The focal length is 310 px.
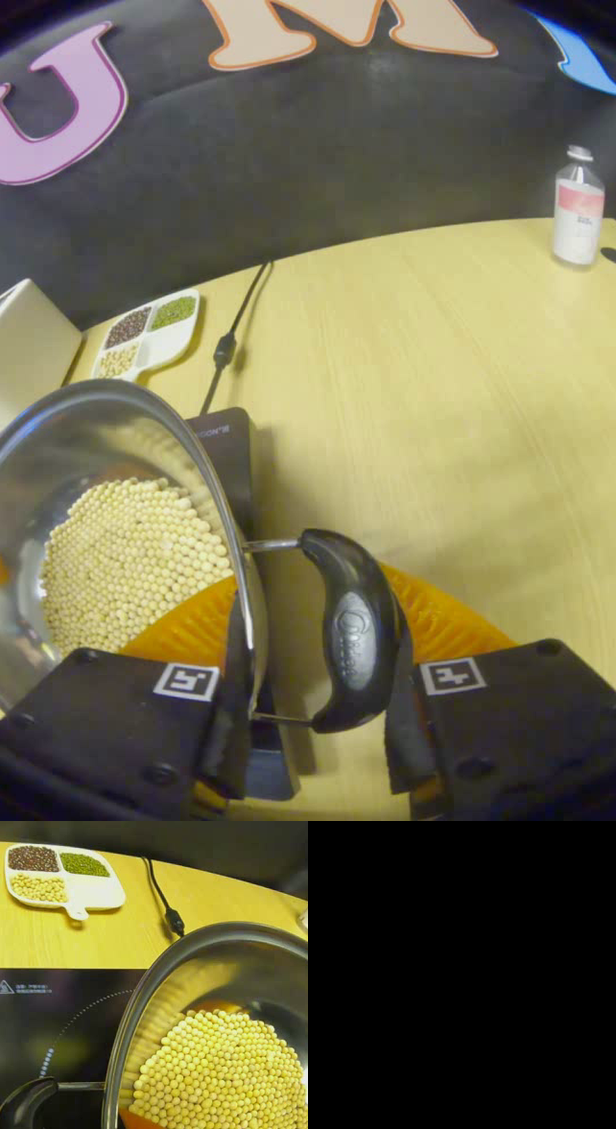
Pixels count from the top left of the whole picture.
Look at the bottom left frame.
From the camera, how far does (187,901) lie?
0.486m

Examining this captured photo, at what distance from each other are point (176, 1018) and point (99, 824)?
1.242 ft

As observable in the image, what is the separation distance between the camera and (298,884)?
28.02 inches

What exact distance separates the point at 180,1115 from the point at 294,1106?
0.115 meters

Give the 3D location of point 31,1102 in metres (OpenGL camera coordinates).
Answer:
(-0.051, -0.065, -0.117)

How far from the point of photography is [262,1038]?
0.249 m

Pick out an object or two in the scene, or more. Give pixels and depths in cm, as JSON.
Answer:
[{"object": "steel pot", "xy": [260, 974], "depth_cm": 24.0}, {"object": "black induction cooktop", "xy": [36, 1012], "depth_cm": 19.2}]

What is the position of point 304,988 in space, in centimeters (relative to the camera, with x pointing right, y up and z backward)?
(13.4, -1.2, -24.7)

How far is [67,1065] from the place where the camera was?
180mm

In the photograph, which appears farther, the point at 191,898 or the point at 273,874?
the point at 273,874

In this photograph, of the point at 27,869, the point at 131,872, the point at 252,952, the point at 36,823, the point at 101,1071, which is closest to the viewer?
the point at 101,1071

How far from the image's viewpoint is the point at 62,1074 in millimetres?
174

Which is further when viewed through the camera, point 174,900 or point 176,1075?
point 174,900

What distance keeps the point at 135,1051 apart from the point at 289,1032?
0.512 ft

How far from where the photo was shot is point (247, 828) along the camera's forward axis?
20.33 inches

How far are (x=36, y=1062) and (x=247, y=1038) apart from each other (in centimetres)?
16.5

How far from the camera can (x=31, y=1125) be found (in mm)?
106

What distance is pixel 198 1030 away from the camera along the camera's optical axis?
22.6cm
